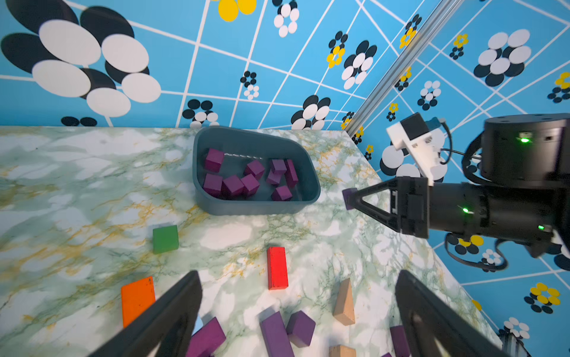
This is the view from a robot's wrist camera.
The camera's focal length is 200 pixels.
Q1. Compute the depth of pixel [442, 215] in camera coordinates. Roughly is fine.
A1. Measured from the camera, pixel [442, 215] is 23 centimeters away.

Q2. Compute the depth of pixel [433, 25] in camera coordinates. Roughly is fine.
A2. Measured from the camera, pixel [433, 25] is 60 centimeters away.

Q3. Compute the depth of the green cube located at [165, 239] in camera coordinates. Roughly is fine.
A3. Measured from the camera, the green cube located at [165, 239] is 28 centimeters away.

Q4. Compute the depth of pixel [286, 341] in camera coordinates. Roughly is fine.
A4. Measured from the camera, pixel [286, 341] is 28 centimeters away.

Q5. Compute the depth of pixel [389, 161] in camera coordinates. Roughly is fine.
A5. Measured from the camera, pixel [389, 161] is 75 centimeters away.

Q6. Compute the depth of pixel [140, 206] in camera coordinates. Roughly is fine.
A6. Measured from the camera, pixel [140, 206] is 31 centimeters away.

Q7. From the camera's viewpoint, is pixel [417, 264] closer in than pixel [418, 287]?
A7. no

